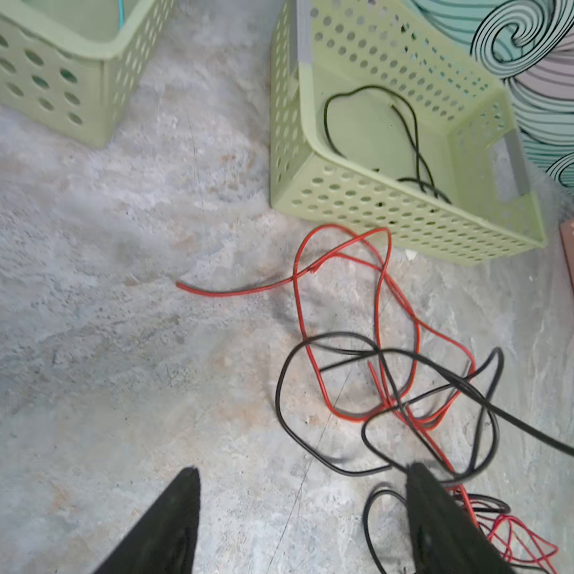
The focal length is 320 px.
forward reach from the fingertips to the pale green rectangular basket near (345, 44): 0.352 meters
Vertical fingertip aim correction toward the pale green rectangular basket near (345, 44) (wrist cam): Up
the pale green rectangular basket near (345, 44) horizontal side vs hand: Right
